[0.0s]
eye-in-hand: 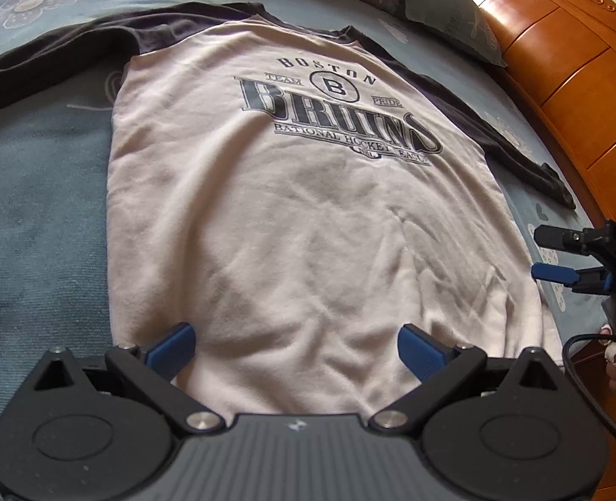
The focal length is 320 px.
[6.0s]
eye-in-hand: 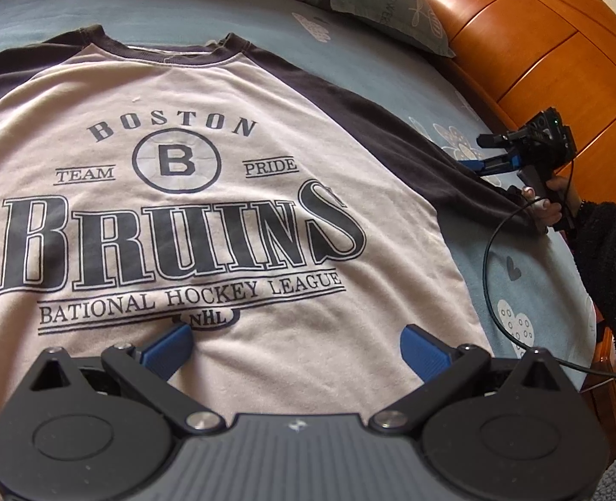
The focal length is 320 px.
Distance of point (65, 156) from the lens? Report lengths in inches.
6.1

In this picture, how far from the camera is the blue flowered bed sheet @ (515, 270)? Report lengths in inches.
13.9

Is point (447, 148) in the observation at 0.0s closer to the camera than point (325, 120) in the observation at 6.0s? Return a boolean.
False

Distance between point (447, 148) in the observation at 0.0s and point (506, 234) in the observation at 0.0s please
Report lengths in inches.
4.9

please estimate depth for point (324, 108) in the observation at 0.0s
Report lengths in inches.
11.5

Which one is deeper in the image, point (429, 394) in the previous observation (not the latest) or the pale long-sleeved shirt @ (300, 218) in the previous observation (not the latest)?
pale long-sleeved shirt @ (300, 218) in the previous observation (not the latest)

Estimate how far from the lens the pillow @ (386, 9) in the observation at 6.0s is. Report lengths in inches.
24.6

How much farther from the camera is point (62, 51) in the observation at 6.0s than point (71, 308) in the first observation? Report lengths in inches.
2.3

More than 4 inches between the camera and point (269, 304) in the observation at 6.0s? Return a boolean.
True

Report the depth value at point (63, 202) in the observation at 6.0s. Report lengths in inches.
5.5

